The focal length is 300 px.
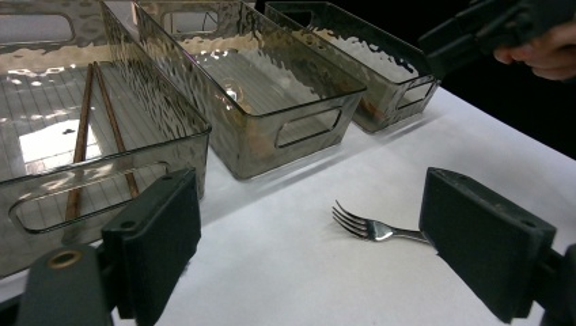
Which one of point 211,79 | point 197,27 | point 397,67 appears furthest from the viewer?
point 397,67

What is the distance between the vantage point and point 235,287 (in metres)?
0.207

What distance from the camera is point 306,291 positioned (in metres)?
0.216

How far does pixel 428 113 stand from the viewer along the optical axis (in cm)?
47.1

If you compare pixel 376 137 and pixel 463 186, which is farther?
pixel 376 137

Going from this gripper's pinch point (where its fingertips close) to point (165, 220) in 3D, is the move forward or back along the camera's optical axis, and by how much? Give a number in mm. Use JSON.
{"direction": "back", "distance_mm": 40}

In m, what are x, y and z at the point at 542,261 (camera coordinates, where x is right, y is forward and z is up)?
(0.058, 0.067, -0.022)

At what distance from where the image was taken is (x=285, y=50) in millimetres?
392

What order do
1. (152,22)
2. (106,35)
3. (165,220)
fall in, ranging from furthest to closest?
(106,35) → (152,22) → (165,220)

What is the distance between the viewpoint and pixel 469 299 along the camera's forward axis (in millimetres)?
239

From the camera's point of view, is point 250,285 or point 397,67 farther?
point 397,67

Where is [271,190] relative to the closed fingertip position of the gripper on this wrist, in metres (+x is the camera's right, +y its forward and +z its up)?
(-0.026, 0.167, -0.019)

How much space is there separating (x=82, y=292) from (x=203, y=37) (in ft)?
1.484

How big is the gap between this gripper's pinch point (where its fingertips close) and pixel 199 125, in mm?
138

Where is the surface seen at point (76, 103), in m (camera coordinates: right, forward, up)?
(-0.221, 0.305, 0.062)

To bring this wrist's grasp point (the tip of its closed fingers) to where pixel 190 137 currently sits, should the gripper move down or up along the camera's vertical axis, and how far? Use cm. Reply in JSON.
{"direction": "up", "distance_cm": 2.4}

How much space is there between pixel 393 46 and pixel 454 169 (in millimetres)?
227

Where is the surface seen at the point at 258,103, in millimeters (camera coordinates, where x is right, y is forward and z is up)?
(-38, 380, 76)

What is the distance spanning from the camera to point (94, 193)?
0.233m

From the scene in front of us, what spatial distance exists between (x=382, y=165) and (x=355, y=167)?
0.039 m

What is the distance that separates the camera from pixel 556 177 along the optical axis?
41.7 cm

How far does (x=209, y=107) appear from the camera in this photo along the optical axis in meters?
0.275

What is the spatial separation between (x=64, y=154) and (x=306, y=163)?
0.224 metres

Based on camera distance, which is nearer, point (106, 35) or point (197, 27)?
point (106, 35)

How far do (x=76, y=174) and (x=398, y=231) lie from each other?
0.254 meters

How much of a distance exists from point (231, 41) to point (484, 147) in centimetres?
41.7

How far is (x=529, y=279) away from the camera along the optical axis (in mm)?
67
